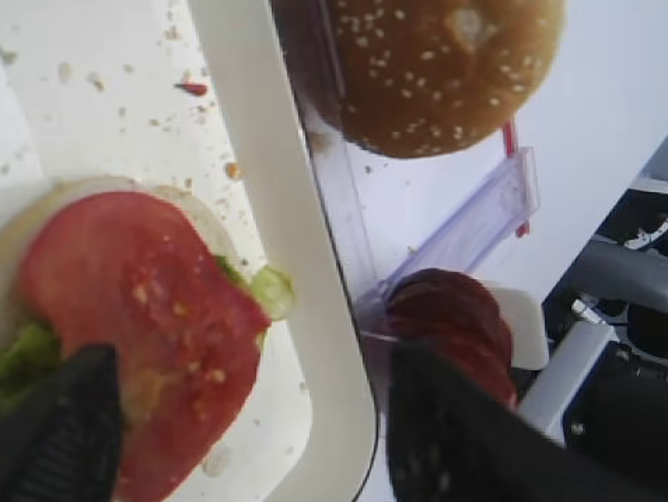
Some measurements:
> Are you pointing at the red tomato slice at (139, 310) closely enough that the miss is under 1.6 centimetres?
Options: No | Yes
No
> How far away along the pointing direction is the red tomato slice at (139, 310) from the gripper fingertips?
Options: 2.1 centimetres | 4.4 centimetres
4.4 centimetres
